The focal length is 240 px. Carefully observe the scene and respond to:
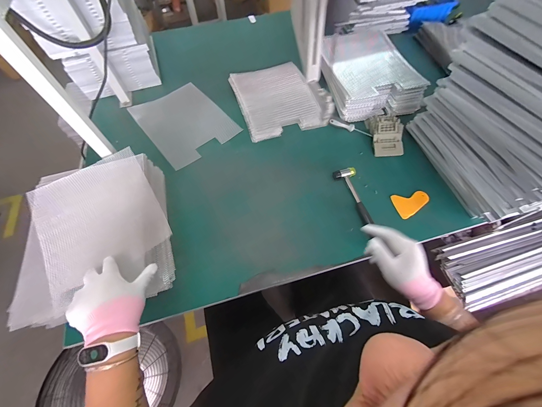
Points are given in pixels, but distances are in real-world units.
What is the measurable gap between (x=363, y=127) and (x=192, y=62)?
2.926 feet

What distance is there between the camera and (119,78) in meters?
0.80

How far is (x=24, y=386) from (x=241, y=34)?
81.61 inches

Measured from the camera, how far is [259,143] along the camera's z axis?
2.479 feet

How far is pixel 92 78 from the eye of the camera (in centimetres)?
77.7

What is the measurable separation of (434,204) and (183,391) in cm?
115.2

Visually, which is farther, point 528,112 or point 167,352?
point 167,352

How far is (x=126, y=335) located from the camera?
1.118ft

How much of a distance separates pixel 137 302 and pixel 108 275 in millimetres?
71

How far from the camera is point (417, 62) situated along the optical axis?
3.126ft

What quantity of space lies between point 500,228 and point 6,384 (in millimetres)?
2198

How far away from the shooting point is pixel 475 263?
27.62 inches

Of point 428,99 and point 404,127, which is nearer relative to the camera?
point 428,99

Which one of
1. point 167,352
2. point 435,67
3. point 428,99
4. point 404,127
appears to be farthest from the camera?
point 167,352

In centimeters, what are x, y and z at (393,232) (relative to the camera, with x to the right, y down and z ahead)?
(21.2, 5.1, 41.1)

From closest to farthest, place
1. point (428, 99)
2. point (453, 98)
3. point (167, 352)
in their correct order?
point (453, 98) < point (428, 99) < point (167, 352)

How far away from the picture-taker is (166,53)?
107.8 centimetres

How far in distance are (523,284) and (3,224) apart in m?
2.39

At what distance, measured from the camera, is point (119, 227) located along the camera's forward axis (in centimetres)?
54.9

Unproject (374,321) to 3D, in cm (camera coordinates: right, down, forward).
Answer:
(13.4, 15.3, 30.7)

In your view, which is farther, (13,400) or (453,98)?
(13,400)

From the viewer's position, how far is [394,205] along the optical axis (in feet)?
2.10

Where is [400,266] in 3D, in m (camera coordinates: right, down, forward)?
(0.217, 0.106, 0.398)
